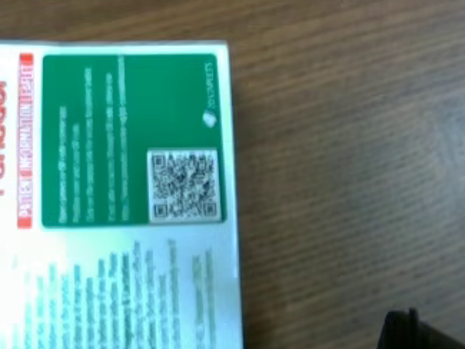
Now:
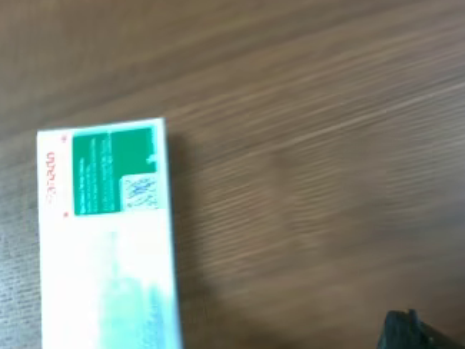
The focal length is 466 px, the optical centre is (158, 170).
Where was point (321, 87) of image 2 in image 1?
out of view
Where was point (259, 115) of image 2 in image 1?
[415, 47]
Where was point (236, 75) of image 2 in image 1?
out of view
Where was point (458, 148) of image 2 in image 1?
out of view
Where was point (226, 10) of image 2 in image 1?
out of view
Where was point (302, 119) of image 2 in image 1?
out of view
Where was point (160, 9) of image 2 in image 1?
out of view
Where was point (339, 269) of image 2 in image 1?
out of view
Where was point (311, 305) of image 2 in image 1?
out of view
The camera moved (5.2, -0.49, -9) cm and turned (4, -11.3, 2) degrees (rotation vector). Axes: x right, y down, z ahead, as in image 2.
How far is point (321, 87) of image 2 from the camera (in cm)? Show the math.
Match in image 1: out of view, so can't triangulate
Estimated depth ≈ 20.9 cm
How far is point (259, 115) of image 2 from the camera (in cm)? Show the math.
Match in image 1: (415, 47)
Lens distortion: small
Without the rotation = (415, 47) rotated by (-4, 11.3, -2) degrees = (540, 55)
Parallax in x = 540 - 259 = 281 px
Pixels from centre = 540 - 158 = 382 px
Depth = (focal length * move right - pixels from centre * move ahead) / parallax = (466 * 5.2 - 382 * (-9)) / 281 = (2423.2 - (-3438)) / 281 = 5861.2 / 281 = 20.9 cm
